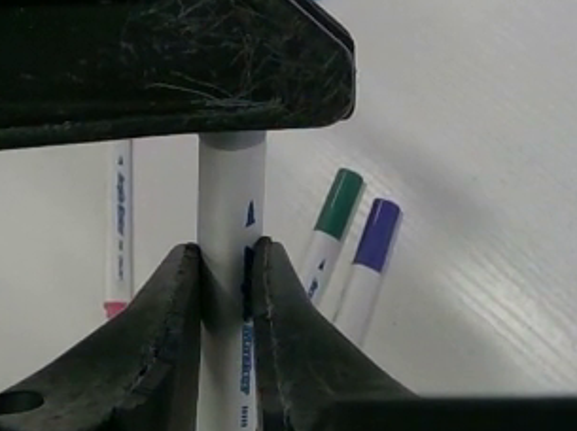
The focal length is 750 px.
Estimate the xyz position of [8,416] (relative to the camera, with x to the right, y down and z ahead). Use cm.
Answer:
(-2.6, 1.9, 6.9)

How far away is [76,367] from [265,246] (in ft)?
0.184

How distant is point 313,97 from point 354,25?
9.73 inches

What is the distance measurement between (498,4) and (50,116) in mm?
266

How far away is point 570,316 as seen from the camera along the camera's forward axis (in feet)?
0.945

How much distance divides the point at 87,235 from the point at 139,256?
32 mm

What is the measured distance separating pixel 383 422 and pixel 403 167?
297mm

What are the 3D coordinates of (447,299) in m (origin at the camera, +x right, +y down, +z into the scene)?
(0.063, 0.033, 0.305)

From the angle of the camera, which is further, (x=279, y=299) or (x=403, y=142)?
(x=403, y=142)

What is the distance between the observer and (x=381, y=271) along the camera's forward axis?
0.317m

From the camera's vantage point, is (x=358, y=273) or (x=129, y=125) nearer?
(x=129, y=125)

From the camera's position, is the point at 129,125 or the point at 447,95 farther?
the point at 447,95

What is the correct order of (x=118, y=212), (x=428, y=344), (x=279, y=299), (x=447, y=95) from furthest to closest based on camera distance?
1. (x=118, y=212)
2. (x=447, y=95)
3. (x=428, y=344)
4. (x=279, y=299)

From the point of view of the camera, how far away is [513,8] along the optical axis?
331 millimetres

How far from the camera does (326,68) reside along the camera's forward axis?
0.395 ft

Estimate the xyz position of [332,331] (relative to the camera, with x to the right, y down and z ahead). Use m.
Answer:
(0.006, 0.015, 0.100)

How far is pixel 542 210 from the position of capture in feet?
0.992

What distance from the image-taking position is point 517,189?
30.8 centimetres

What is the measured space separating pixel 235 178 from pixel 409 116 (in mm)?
210

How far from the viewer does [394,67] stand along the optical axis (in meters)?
0.343

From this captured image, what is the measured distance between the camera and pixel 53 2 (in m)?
0.111

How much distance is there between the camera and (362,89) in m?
0.345

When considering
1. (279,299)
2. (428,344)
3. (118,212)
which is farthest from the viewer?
(118,212)
